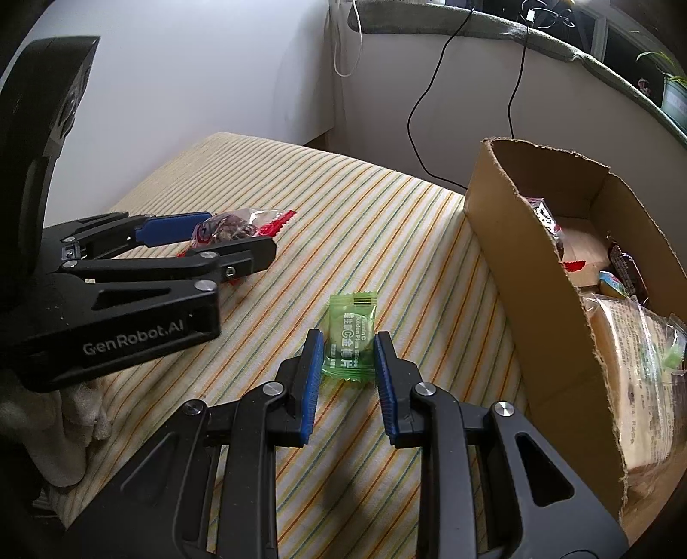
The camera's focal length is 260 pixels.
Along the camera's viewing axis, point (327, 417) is 11 centimetres out.
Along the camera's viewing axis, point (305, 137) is 52 centimetres out.
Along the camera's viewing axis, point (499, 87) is 30 centimetres out.
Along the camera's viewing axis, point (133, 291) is 6 centimetres out.
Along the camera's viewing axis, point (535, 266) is 10 centimetres out.
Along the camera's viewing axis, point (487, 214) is 14 centimetres out.
